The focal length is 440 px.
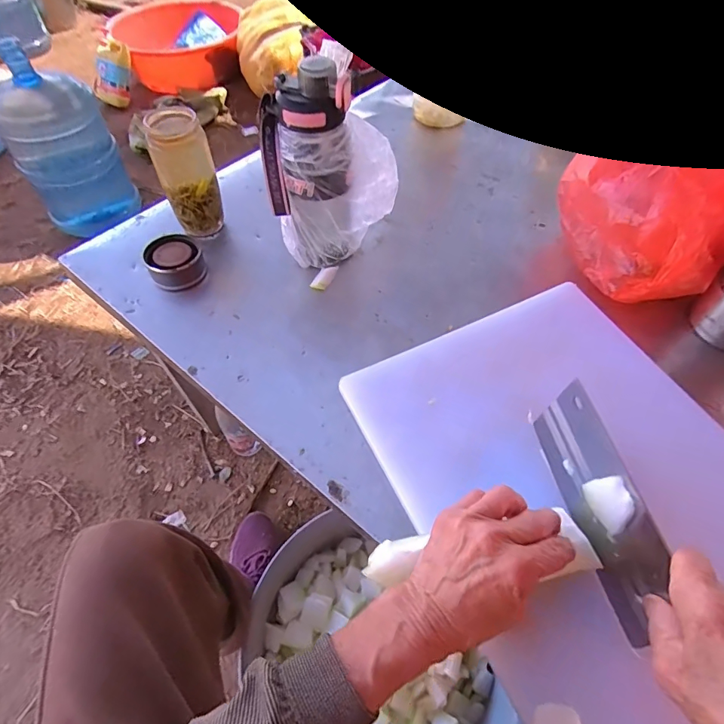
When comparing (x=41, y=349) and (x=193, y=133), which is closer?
(x=193, y=133)

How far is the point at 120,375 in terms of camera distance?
1095mm

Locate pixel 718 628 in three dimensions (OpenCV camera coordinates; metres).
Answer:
(0.195, 0.146, 0.243)

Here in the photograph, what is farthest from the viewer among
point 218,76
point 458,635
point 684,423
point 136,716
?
point 218,76

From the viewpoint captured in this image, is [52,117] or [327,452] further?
[52,117]

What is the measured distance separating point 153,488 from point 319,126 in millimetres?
799

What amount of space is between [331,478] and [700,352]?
18.60 inches

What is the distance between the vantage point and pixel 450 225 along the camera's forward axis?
636 millimetres

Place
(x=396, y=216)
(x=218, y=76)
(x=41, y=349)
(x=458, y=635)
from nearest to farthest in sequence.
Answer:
(x=458, y=635) → (x=396, y=216) → (x=41, y=349) → (x=218, y=76)

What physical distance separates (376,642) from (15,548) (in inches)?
35.42

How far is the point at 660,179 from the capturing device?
1.538ft

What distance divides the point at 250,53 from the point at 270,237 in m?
1.742

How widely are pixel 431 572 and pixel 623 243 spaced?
43.2cm

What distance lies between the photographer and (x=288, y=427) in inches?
17.92

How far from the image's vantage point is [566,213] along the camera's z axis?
561 mm

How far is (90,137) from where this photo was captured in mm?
1262

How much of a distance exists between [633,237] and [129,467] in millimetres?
1001

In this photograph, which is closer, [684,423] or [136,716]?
[136,716]

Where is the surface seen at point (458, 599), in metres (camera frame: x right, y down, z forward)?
(0.063, 0.157, 0.292)

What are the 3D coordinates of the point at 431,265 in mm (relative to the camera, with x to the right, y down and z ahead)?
(92, -128, 590)

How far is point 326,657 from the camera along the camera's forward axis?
0.963 feet

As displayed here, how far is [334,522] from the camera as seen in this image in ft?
2.464

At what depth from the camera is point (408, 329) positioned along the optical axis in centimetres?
53.2
